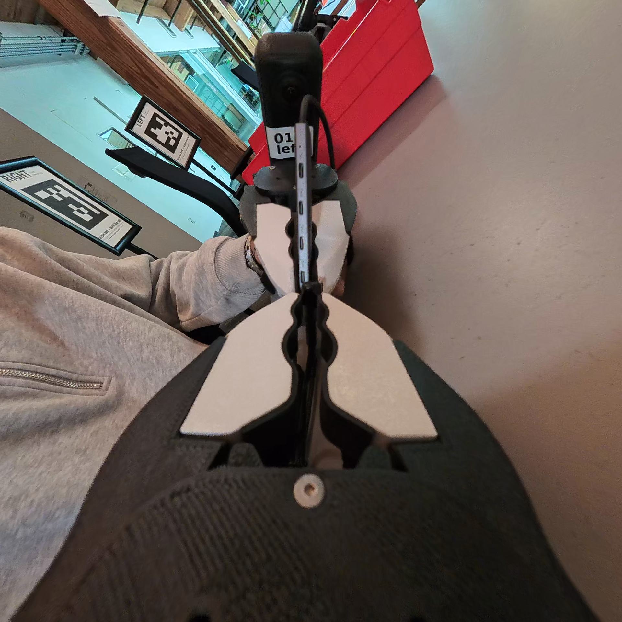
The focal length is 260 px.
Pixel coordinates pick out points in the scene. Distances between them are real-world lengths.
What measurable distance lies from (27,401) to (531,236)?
0.403 m

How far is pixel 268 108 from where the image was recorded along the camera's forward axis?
19.2cm

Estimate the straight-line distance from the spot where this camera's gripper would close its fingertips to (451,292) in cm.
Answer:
10.2

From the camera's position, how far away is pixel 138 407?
10.99 inches

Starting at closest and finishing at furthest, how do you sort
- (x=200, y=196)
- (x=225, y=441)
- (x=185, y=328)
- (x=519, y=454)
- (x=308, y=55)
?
1. (x=225, y=441)
2. (x=519, y=454)
3. (x=308, y=55)
4. (x=185, y=328)
5. (x=200, y=196)

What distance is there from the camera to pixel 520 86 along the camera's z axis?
223mm

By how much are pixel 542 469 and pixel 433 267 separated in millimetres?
133

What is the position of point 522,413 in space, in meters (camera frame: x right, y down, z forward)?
(0.100, 0.049, 0.123)

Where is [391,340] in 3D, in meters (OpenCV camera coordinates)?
(0.030, 0.011, 0.096)

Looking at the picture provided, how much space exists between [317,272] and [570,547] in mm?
159

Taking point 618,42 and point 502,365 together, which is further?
point 618,42

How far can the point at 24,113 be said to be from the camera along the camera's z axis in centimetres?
299.6

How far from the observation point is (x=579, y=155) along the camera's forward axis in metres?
0.162

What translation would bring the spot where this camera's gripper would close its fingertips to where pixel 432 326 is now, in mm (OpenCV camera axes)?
(82, 17, 30)

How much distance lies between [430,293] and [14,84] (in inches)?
210.25

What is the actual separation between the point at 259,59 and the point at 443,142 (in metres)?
0.191

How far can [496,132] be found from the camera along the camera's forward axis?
21.7cm

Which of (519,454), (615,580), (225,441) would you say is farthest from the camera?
(519,454)

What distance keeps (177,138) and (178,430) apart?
1832mm

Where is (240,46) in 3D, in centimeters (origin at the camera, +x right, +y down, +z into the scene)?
(-130.5, -487.6, 481.1)

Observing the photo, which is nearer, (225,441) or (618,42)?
(225,441)

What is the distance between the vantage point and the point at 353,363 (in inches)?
3.37

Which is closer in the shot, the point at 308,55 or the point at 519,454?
the point at 519,454

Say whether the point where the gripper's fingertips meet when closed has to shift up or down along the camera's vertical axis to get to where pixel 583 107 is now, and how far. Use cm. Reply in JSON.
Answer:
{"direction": "up", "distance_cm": 12.9}

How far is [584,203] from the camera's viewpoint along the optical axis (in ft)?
0.482

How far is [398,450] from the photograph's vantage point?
0.062 metres

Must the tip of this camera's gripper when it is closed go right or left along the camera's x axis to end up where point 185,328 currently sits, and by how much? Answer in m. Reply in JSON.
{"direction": "left", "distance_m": 0.204}
